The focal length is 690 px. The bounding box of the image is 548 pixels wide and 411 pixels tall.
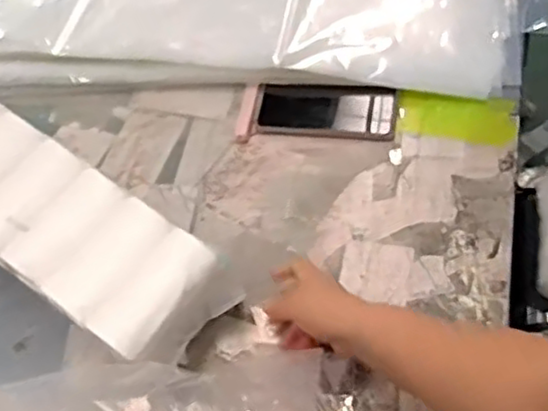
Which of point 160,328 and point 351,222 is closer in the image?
point 160,328

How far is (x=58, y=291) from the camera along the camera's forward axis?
0.69 meters

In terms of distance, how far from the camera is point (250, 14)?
0.93 m

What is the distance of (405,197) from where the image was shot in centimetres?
77.1

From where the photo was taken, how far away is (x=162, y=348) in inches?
26.08

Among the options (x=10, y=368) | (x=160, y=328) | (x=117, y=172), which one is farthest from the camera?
(x=117, y=172)

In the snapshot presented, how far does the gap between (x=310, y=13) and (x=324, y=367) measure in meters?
0.46

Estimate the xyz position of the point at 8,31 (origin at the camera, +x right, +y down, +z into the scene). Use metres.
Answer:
(-0.318, -0.210, 0.939)

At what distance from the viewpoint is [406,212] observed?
76.0 centimetres

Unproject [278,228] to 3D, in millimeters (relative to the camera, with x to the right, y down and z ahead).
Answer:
(7, 27, 781)

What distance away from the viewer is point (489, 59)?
0.84m

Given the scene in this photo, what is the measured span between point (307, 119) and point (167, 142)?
0.17 m

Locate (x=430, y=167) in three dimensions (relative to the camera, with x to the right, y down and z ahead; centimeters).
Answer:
(18.1, -4.4, 78.2)

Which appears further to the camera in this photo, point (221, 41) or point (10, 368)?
point (221, 41)

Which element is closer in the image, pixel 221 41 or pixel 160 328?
pixel 160 328

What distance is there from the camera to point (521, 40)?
2.824 feet

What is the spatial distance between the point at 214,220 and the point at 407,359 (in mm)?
338

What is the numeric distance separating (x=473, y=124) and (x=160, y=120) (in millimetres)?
382

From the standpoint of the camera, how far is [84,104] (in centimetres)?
91.7

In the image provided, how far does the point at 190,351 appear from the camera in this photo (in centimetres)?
72.5

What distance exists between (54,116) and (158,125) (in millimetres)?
131

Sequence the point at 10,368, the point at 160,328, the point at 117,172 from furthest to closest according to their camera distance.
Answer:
1. the point at 117,172
2. the point at 10,368
3. the point at 160,328

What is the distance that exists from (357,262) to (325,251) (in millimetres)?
39
